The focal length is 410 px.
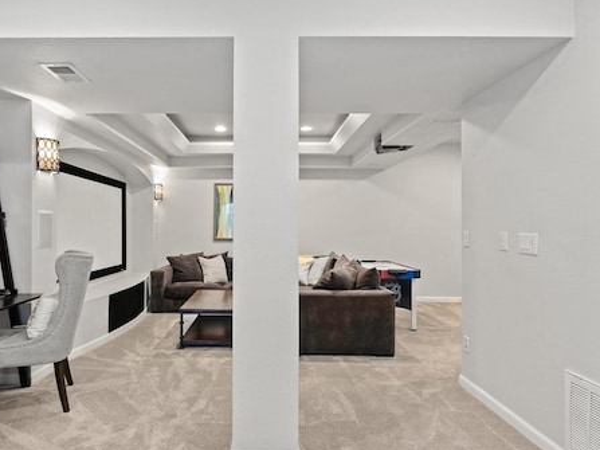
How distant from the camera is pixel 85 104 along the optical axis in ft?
10.9

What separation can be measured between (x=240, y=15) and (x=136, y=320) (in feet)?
14.4

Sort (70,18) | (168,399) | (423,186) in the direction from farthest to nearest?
(423,186)
(168,399)
(70,18)

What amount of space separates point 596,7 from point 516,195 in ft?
3.57

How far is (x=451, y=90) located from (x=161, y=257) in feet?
18.8

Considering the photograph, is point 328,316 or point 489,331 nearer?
point 489,331

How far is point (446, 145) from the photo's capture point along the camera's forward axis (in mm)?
7504

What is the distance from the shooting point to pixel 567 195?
7.92 feet

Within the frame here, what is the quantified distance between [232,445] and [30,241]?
2.37 metres

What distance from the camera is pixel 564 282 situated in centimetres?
245

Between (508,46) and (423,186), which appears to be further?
(423,186)

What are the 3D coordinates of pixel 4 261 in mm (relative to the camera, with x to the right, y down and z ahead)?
(-2413, 297, 3118)

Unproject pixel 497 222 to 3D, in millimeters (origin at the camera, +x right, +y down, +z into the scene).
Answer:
(1367, -18, 3047)

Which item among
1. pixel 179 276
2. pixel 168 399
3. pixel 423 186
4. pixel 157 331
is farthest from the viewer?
pixel 423 186

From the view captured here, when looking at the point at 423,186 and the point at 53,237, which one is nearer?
the point at 53,237

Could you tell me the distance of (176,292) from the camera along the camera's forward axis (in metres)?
5.91

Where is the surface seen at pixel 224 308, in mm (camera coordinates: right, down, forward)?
(-784, 857, 4161)

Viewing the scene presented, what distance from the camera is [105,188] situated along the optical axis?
18.4 feet

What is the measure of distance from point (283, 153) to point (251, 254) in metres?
0.57

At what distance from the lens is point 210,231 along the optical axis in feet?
24.2

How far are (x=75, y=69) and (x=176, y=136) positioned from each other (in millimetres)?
3397

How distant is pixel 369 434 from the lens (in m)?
2.63

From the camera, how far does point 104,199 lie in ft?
18.2
